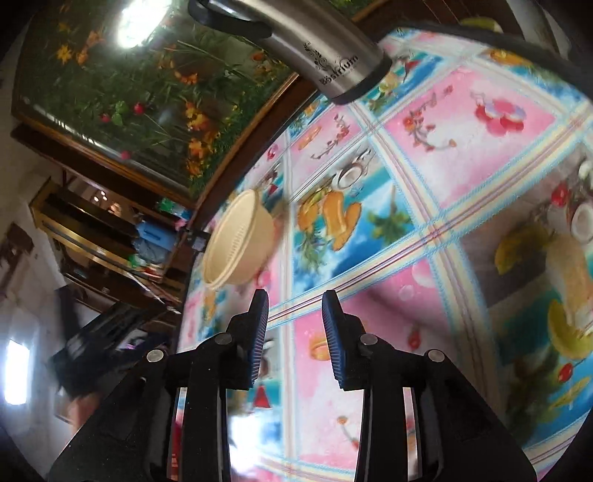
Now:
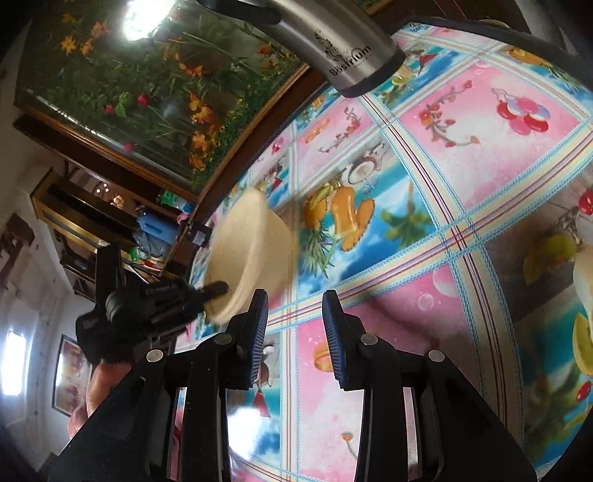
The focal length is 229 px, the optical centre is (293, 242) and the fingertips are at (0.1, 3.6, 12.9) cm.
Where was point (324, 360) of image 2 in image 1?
[319, 350]
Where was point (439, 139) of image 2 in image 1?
[420, 144]
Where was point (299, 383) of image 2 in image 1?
[297, 374]
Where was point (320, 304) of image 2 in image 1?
[315, 301]
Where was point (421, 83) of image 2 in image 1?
[406, 90]
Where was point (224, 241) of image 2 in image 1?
[224, 246]
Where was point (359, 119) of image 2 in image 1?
[348, 126]
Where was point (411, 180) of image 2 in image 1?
[394, 184]
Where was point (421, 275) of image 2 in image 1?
[401, 269]
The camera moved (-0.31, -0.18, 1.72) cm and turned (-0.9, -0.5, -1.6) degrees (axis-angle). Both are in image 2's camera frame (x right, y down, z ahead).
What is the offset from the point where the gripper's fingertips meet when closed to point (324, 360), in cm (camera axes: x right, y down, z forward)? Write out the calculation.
Same point in image 1: (319, 350)
Lens distortion: too large to triangulate
Depth by eye ~ 13.8 cm
Right of the camera ~ 2.1 cm
Down from the camera ~ 7.9 cm
Offset = (right, down, depth) - fingertips = (2.1, 7.9, 13.8) - (0.1, 3.6, 12.9) = (2.0, 4.3, 0.9) cm
Between the fingers? no
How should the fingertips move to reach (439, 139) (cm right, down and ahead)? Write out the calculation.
Same point in image 1: (420, 144)
Lens distortion: too large to triangulate
Depth by eye ~ 13.2 cm
Right of the camera ~ 10.8 cm
Down from the camera ~ -7.7 cm
Offset = (right, down, depth) - fingertips = (10.8, -7.7, 13.2) - (0.1, 3.6, 12.9) = (10.7, -11.3, 0.3) cm
Between the fingers? no
